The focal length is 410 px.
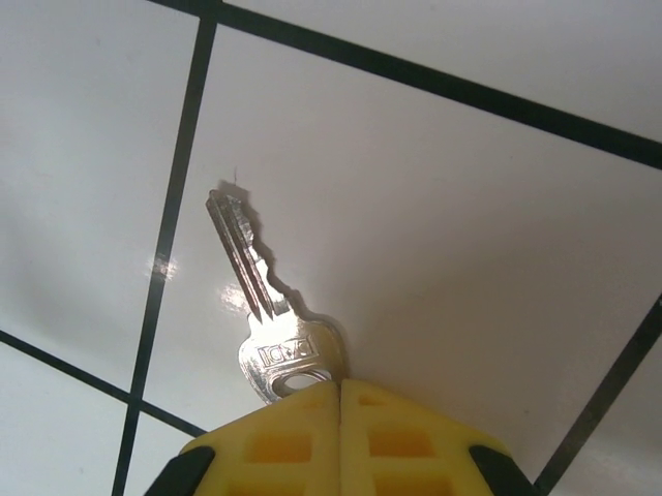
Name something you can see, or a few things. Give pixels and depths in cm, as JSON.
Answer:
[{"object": "key", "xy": [257, 295], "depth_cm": 9.4}]

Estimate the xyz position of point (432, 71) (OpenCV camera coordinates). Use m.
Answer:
(0.018, -0.032, 0.073)

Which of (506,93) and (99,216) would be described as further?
(99,216)

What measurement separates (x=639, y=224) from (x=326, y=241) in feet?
0.19

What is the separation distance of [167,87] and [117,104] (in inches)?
0.53

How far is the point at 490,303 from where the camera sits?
3.21 inches

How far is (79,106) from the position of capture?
9.3 cm

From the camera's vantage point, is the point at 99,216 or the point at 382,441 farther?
the point at 99,216

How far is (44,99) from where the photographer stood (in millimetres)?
94

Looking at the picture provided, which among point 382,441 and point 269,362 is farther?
point 269,362

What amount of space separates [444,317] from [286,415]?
0.04m

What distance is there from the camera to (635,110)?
67mm

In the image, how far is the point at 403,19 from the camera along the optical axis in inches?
2.83

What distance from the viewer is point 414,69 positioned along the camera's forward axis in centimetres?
7.4

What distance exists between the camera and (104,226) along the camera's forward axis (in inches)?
3.93

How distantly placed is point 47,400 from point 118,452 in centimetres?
2.7

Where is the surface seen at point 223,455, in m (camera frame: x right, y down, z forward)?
(-0.016, 0.031, 0.062)

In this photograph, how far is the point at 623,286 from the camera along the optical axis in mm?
75
